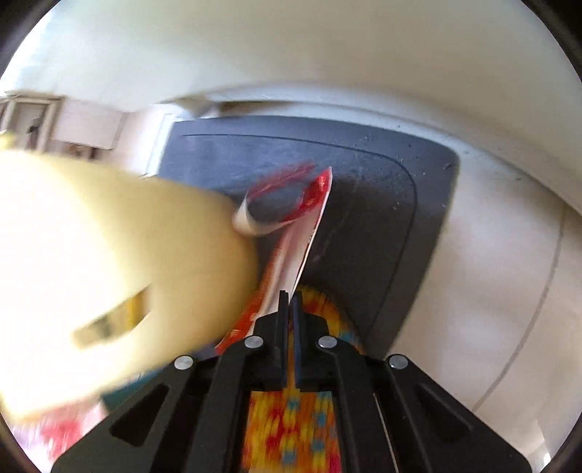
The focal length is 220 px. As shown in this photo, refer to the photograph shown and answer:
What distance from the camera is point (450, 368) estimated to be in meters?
0.11

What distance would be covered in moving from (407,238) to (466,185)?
0.182 feet

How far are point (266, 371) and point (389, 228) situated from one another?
112 mm

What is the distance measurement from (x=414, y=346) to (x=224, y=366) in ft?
0.42

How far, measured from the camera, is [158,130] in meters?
0.26

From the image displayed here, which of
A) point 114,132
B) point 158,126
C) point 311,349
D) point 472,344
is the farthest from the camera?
point 114,132

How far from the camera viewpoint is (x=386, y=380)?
0.06 meters

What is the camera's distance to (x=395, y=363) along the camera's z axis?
0.204 ft

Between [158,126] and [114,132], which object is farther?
[114,132]

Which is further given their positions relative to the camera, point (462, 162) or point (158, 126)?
point (158, 126)

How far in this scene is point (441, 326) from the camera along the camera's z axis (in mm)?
119

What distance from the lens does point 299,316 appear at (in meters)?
0.09

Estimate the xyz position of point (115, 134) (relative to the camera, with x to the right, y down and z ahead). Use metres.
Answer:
(-0.422, -0.264, 0.367)

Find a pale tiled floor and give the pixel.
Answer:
[491,273]

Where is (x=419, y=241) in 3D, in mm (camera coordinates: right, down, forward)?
(81, -2, 126)

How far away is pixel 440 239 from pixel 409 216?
26 millimetres

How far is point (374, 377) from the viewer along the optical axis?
6.4 centimetres

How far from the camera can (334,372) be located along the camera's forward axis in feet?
0.21

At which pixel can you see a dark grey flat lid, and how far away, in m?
(382, 218), 0.136 m
